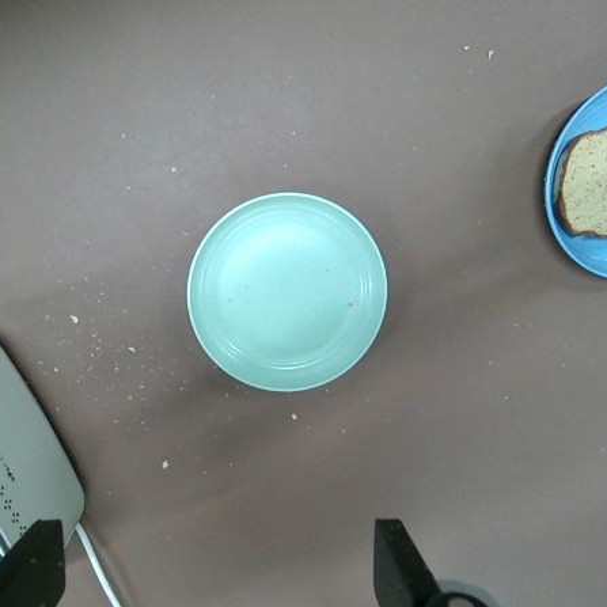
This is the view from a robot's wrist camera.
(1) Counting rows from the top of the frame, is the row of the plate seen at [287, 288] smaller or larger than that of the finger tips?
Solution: Smaller.
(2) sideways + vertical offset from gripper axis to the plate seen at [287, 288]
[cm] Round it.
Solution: Right by 4 cm, up by 7 cm.
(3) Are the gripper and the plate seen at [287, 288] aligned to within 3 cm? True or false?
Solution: False.
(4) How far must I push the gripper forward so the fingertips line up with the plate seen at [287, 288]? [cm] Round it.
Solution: Roughly 38 cm.
